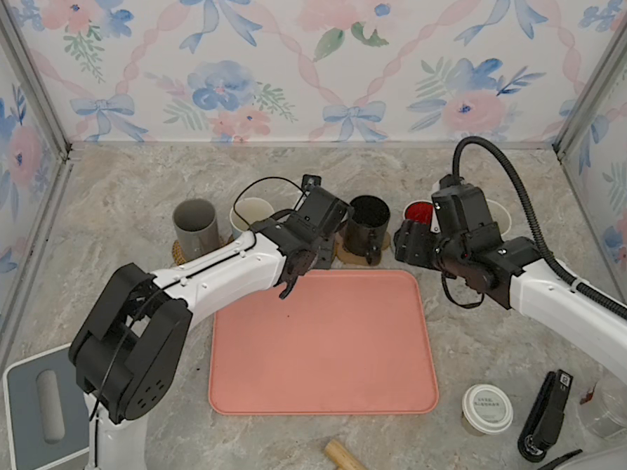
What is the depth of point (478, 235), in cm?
67.0
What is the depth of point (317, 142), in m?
1.256
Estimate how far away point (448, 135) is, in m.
1.260
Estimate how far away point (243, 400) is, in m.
0.859
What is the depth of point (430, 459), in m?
0.808
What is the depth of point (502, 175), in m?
1.182
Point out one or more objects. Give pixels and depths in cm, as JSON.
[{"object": "black stapler", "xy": [541, 431], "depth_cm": 79.5}, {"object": "white round lidded jar", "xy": [487, 409], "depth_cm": 79.2}]
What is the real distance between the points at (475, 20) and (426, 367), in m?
0.661
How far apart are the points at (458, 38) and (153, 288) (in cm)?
83.2
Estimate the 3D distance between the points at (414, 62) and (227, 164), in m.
0.465
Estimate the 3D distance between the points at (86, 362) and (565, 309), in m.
0.487
